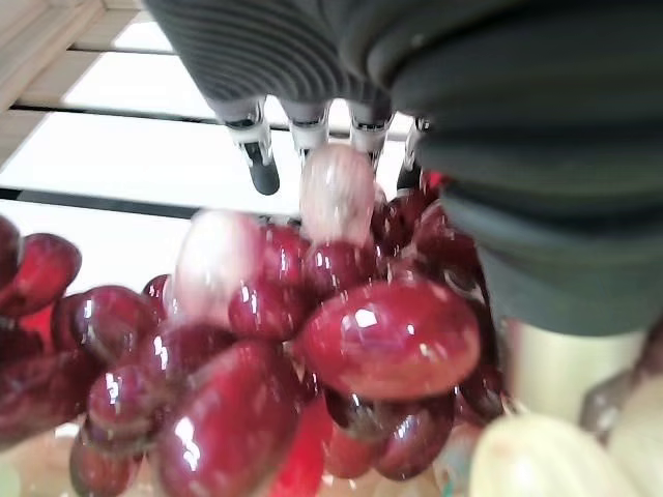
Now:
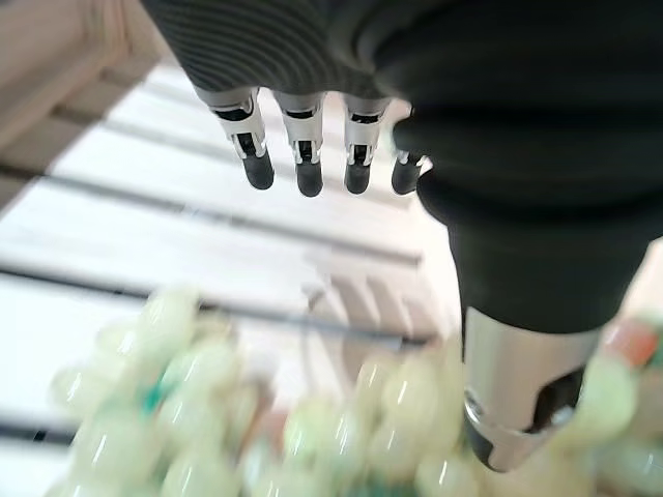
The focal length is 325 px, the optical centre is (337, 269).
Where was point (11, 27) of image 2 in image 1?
out of view
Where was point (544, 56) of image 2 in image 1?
on the gripper
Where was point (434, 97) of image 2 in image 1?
on the gripper
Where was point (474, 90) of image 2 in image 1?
on the gripper
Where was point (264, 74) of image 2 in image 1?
on the gripper
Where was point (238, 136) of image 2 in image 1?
on the gripper
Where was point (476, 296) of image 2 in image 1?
on the gripper
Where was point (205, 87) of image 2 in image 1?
on the gripper
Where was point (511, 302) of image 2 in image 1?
on the gripper
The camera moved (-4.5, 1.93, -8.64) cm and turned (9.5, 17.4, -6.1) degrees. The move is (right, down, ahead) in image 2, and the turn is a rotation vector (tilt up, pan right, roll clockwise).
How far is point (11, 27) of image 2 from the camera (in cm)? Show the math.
Match in image 1: out of view, so can't triangulate
Depth by eye: about 21.7 cm
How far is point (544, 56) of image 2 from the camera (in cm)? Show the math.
Match in image 1: it moves with the camera, so can't triangulate
Depth by eye: about 4.2 cm
